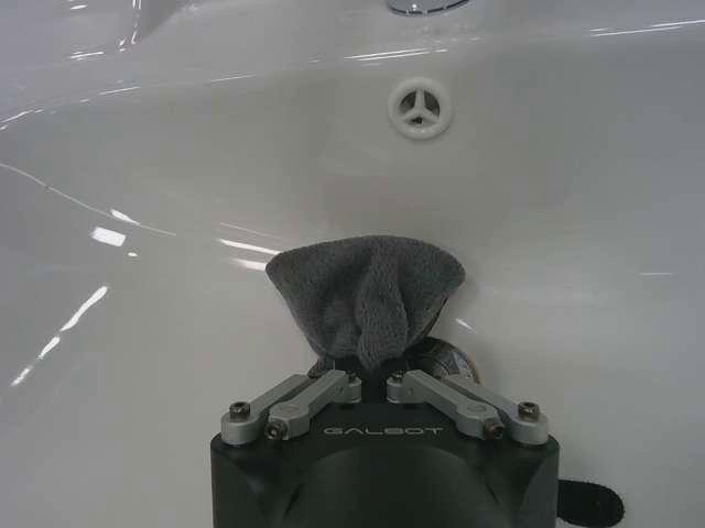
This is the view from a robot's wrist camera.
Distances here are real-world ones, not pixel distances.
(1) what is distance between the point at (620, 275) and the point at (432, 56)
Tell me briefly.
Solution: Roughly 5.1 in.
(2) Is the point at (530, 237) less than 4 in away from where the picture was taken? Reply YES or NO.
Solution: NO.
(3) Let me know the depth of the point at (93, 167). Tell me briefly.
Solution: 10.2 in, roughly.
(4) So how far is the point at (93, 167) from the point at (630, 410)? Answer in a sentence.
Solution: They're about 12.4 in apart.
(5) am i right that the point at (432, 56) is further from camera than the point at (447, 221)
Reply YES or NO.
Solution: NO.
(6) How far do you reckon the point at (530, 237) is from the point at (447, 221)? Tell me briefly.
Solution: Just about 1.6 in.
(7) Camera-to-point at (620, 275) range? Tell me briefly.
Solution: 7.7 in, roughly.
